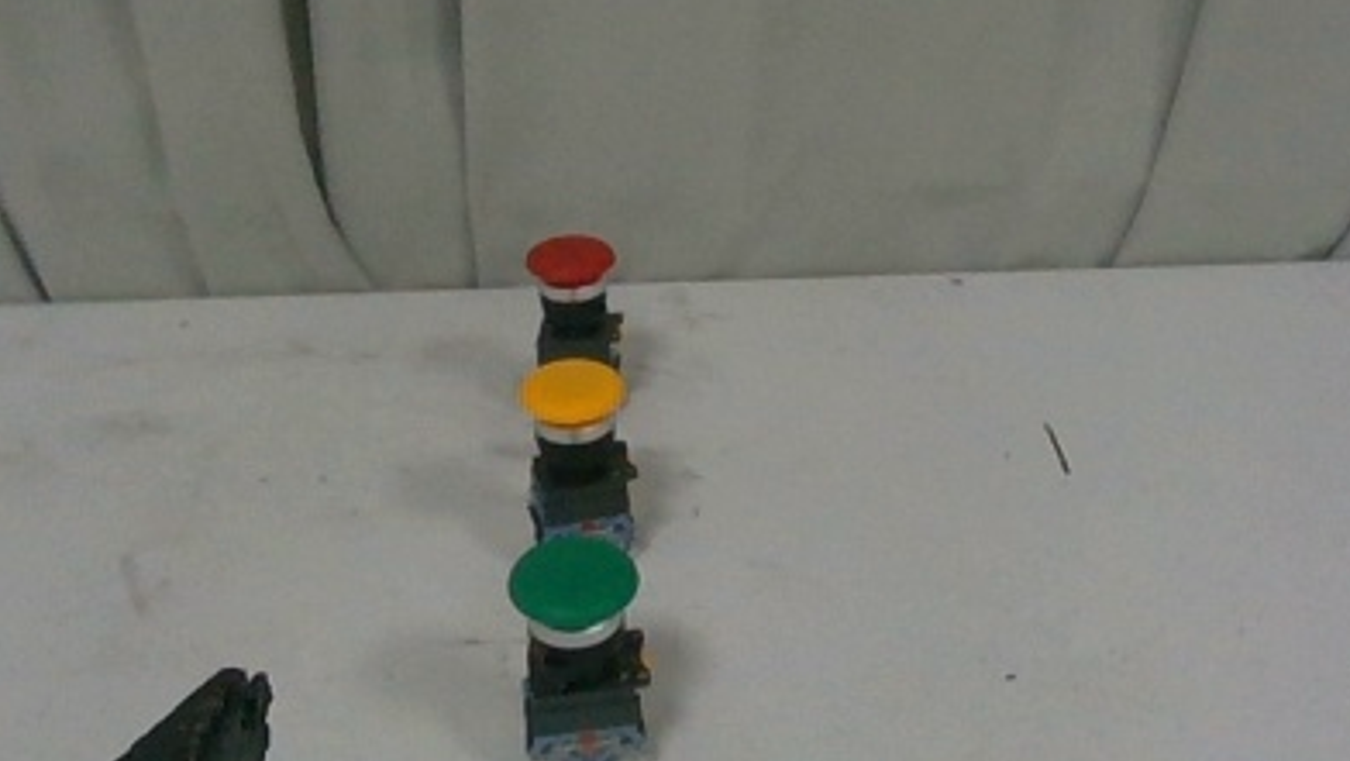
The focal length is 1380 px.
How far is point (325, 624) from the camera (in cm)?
49.6
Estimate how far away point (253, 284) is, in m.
0.703
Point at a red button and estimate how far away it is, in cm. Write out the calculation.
Pixel: (569, 263)
Edges: (528, 261), (614, 261)
Span in pixels = 614 - 528 = 86 px
Actual span ~ 3.6 cm
Depth = focal length * actual span / span in pixels = 1380 * 3.6 / 86 = 57.8 cm
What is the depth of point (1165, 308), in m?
0.677
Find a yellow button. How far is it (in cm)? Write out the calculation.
Pixel: (569, 394)
Edges: (521, 394), (625, 394)
Span in pixels = 625 - 521 = 104 px
Actual span ~ 3.6 cm
Depth = focal length * actual span / span in pixels = 1380 * 3.6 / 104 = 47.8 cm
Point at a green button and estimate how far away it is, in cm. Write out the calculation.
Pixel: (576, 583)
Edges: (513, 603), (631, 564)
Span in pixels = sqrt((631 - 513)**2 + (603 - 564)**2) = 124 px
Actual span ~ 3.6 cm
Depth = focal length * actual span / span in pixels = 1380 * 3.6 / 124 = 40.1 cm
